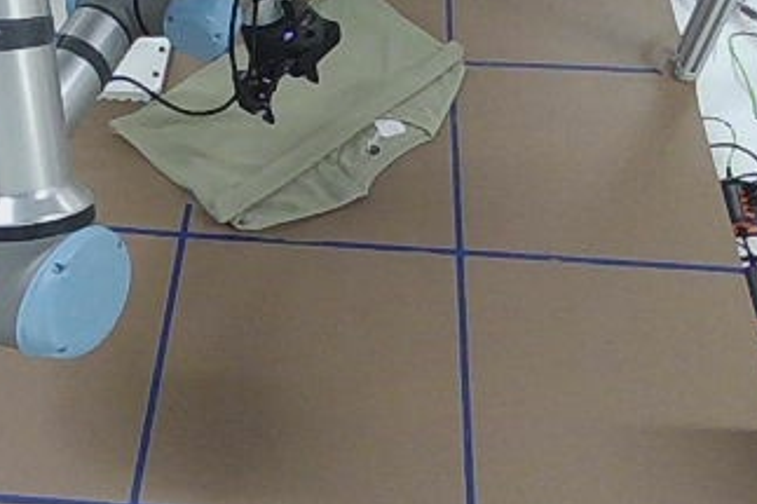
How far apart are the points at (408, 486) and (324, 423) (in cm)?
12.9
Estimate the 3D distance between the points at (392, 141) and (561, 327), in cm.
40.1
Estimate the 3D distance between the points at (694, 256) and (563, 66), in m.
0.410
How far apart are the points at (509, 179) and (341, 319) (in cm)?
36.5
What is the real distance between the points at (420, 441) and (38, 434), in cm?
47.3
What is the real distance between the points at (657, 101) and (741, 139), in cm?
21.0
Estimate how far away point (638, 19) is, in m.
1.527
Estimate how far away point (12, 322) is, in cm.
71.2
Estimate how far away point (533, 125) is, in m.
1.383
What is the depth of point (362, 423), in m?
1.087
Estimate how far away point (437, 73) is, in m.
1.439
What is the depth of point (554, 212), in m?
1.280
